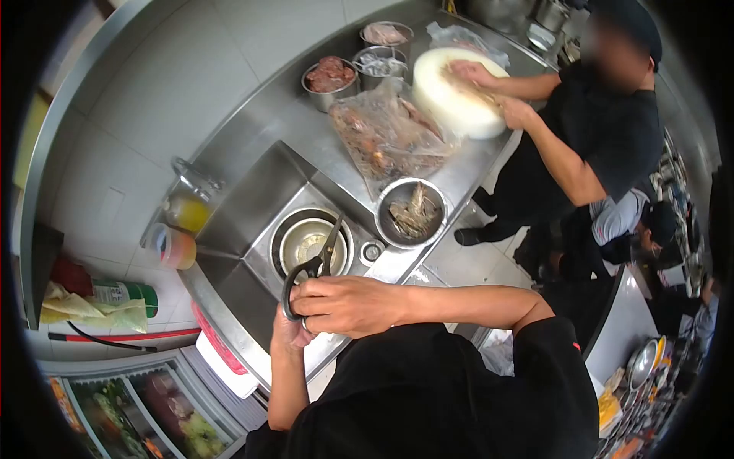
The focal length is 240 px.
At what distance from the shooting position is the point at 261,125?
70.6 centimetres

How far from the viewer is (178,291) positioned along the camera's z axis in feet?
2.528

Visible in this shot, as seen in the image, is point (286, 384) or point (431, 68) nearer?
point (286, 384)

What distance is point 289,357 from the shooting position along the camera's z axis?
30.9cm

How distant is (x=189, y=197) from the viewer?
553 mm

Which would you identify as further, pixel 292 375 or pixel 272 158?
pixel 272 158

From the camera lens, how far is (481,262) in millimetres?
1248

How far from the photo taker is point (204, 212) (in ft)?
2.024

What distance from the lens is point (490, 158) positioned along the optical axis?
0.682 m

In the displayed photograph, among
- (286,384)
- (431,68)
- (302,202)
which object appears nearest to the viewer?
(286,384)

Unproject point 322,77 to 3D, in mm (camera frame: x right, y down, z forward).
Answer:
(-137, -444, 602)

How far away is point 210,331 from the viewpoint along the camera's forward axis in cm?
73.6

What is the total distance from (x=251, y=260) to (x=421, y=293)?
0.870 meters

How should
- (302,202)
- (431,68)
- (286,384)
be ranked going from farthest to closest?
(302,202) → (431,68) → (286,384)

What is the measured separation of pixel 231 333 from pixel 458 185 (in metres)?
0.782

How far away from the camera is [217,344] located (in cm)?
73.2

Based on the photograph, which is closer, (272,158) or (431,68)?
(431,68)

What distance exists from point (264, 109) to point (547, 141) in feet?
2.853

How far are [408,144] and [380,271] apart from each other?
31.6 centimetres

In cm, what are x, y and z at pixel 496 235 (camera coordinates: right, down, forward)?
(74.2, 6.5, 122.0)

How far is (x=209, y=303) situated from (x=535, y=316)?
789 mm

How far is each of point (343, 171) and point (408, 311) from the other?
0.480m

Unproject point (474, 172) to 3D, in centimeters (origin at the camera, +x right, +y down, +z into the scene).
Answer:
(32.2, -15.7, 64.7)
